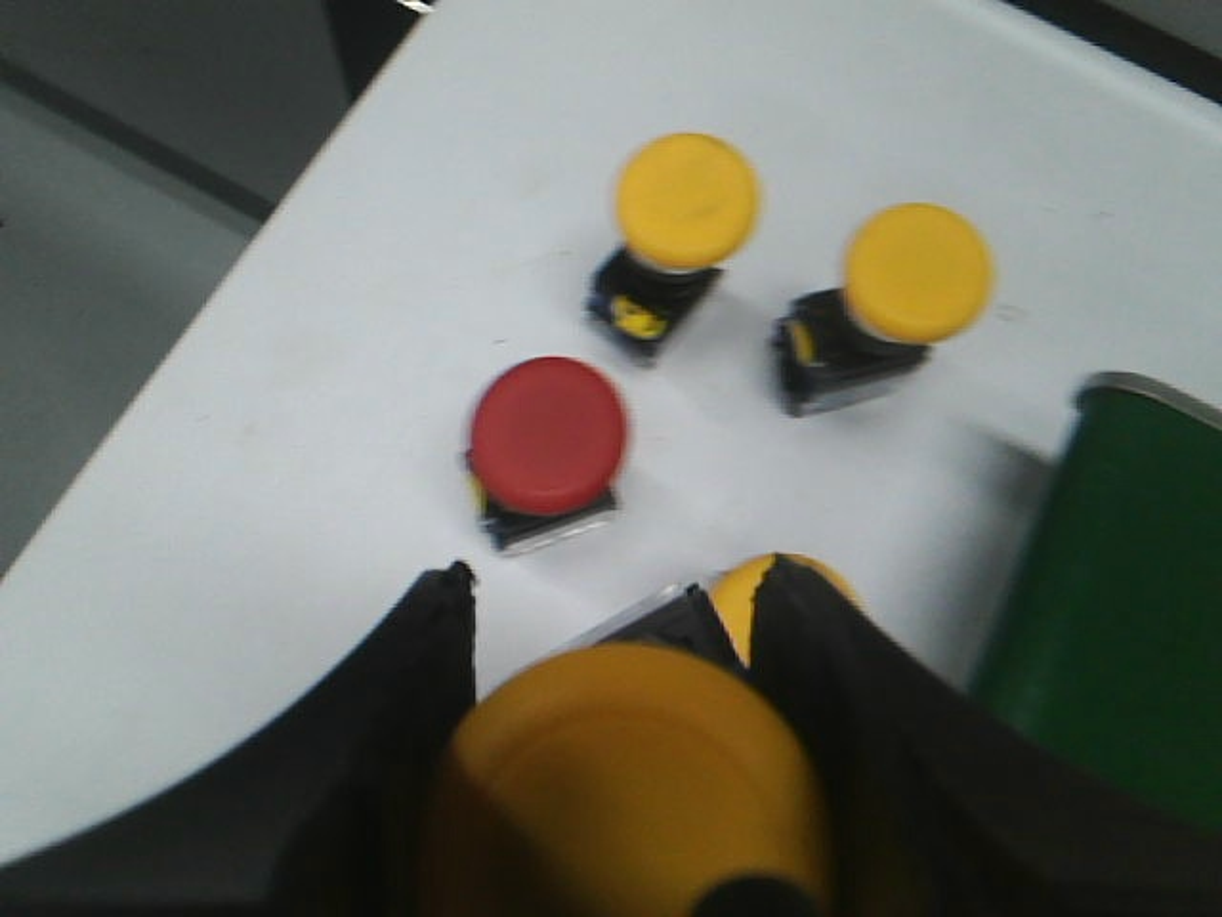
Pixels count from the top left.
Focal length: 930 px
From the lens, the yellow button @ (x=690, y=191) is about 23.6 centimeters away.
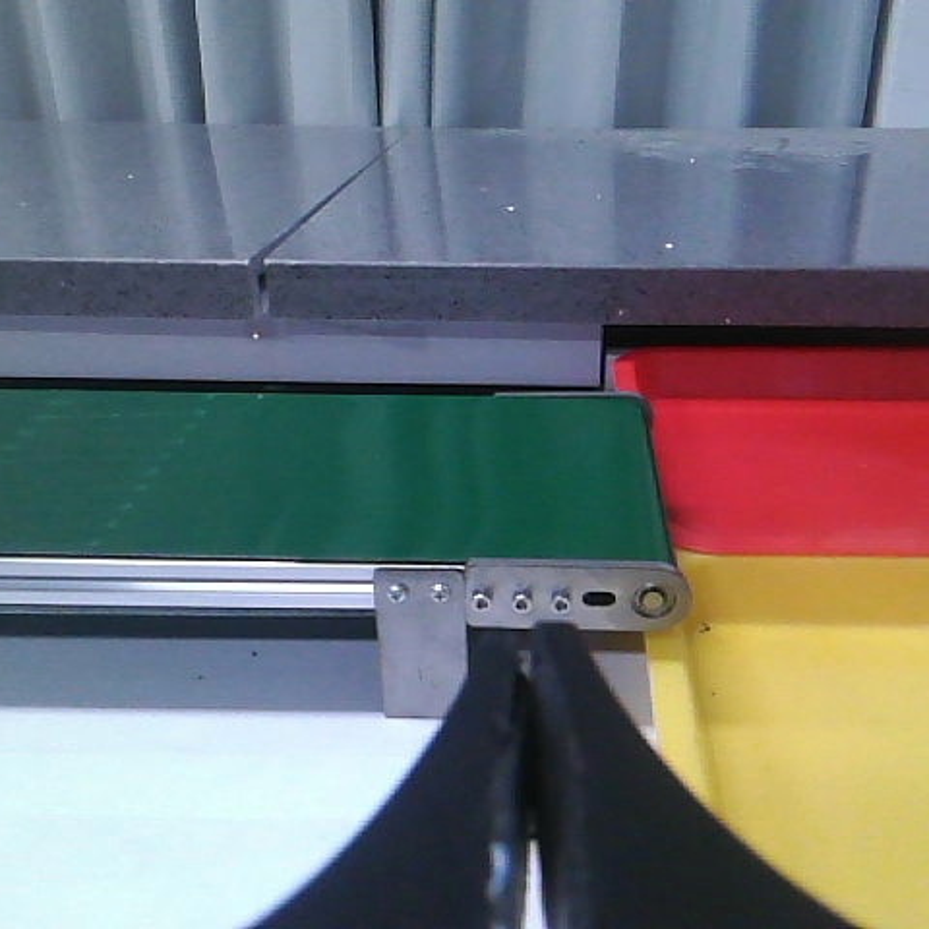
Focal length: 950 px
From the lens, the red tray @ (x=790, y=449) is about 56.6 centimeters away.
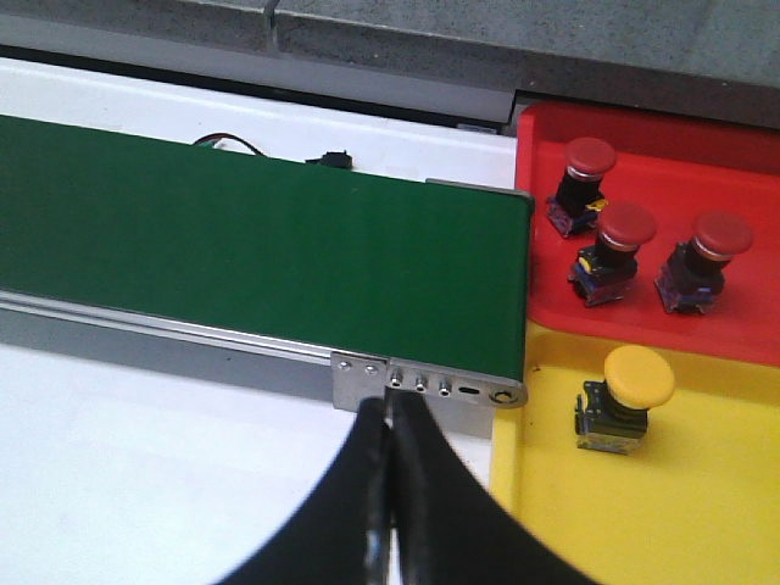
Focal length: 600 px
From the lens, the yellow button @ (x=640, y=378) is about 33.0 centimeters away.
